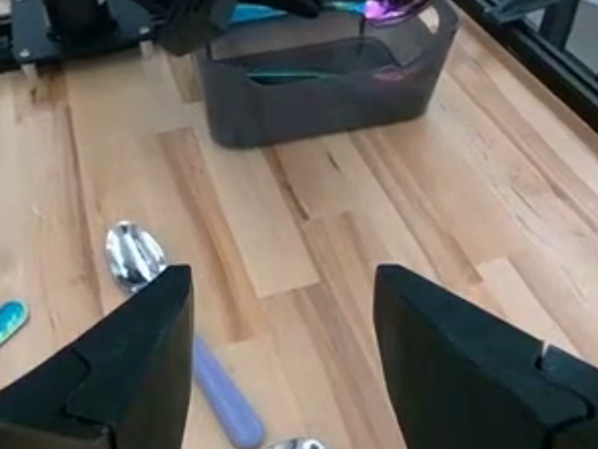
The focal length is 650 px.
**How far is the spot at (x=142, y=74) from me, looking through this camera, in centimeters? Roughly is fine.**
56 centimeters

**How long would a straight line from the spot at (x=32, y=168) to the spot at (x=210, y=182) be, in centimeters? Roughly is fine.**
14 centimeters

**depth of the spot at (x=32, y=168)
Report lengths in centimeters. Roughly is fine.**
47 centimeters

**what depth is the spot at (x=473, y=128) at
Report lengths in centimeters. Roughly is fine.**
52 centimeters

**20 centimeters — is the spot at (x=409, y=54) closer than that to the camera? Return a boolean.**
False

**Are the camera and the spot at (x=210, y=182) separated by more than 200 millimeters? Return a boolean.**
True

